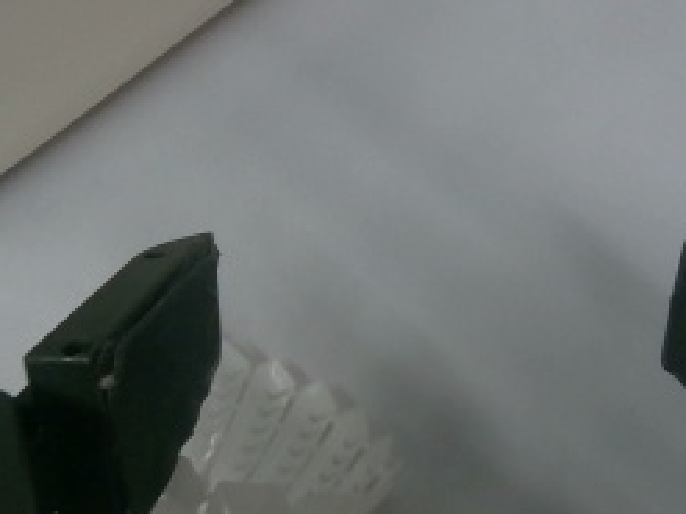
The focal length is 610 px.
Estimate how far from the lens the spot at (354, 340) is.
Answer:
~15.6 cm
depth from camera for the spot at (417, 512)
Answer:
~14.0 cm
At what distance from the camera does the spot at (284, 223) appear?
Answer:
~17.0 cm
How far off is the spot at (451, 231) from whoever took this picture?
Answer:
~16.4 cm
Does the spot at (251, 204) sit beyond the 9.6 cm mark from the camera?
Answer:
yes
Report the depth value at the spot at (254, 154).
Answer:
~18.0 cm
